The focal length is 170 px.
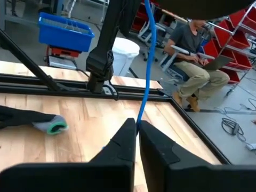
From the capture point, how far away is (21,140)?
1.258 ft

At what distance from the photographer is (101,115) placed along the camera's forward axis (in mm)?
556

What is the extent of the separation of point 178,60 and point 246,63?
1.87 m

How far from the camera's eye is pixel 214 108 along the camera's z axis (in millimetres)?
2857

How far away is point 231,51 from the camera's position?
2979 millimetres

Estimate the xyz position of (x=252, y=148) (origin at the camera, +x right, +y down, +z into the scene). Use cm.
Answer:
(156.9, 66.7, 222.7)

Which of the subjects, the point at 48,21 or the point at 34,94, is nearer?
the point at 34,94

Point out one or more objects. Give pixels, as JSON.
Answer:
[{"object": "strand", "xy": [151, 48]}, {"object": "blue cord", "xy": [141, 110]}]

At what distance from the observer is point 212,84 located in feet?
7.15

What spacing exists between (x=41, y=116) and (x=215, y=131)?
7.721ft

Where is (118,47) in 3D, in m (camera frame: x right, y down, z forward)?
(-0.095, -0.480, 1.720)

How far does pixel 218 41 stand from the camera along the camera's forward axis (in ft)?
9.15

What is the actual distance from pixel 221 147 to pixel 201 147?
1.71 m

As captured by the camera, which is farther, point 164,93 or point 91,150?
point 164,93

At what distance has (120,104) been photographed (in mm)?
642

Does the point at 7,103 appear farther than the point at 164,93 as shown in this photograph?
No

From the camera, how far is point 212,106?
291.9cm

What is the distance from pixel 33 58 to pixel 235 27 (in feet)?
9.28
